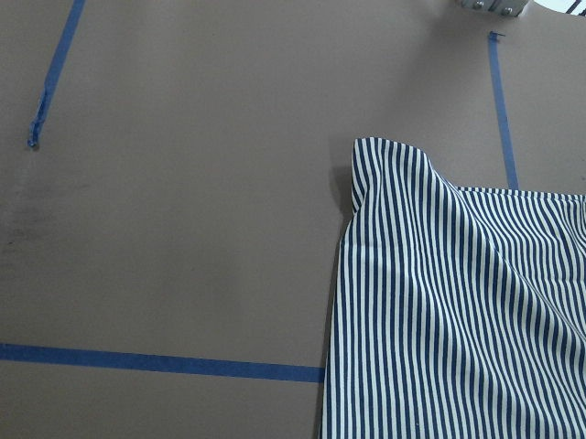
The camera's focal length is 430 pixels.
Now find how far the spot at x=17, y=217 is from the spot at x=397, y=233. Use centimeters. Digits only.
27.4

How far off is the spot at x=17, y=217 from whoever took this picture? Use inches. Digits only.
11.7

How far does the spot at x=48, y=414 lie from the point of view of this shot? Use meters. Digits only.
0.256

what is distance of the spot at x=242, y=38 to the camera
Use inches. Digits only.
15.3

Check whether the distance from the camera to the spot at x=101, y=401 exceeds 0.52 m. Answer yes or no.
no

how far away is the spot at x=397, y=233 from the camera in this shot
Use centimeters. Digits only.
32.5

